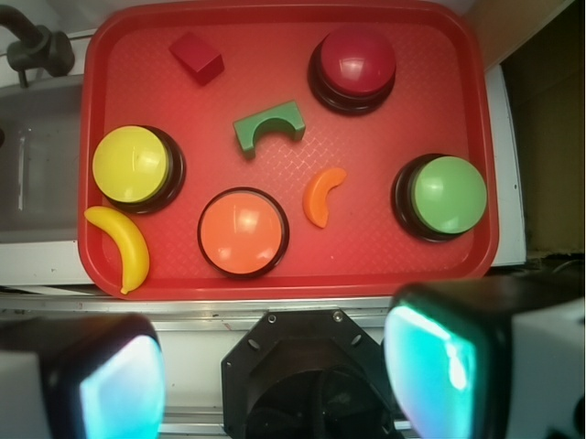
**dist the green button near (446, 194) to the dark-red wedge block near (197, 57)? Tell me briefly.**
It's about 0.286 metres.

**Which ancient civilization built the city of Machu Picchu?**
The Inca civilization built Machu Picchu in the 15th century.

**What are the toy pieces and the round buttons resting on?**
They are resting on a red plastic tray with rounded corners.

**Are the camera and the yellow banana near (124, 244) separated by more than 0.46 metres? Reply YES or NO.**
NO

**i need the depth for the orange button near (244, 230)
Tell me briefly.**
About 0.276 metres from the camera.

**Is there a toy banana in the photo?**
Yes, there is a yellow toy banana.

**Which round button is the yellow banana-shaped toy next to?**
It is next to the yellow button, just below it in the photo.

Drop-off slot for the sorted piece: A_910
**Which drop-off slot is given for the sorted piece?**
Slot A_910.

